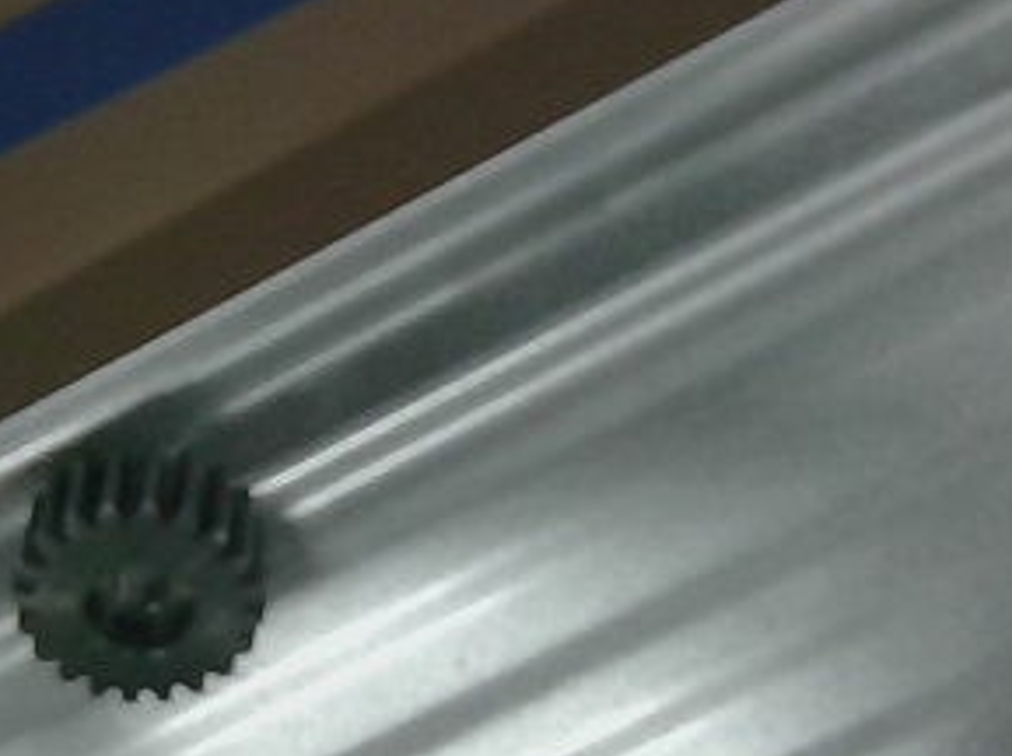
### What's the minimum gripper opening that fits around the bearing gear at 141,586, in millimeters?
Looks like 22 mm.

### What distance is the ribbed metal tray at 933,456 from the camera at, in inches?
Maybe 6.1 in.

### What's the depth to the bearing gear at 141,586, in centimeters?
14.9 cm.

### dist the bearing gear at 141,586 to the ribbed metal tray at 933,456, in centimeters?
Looks like 7.5 cm.

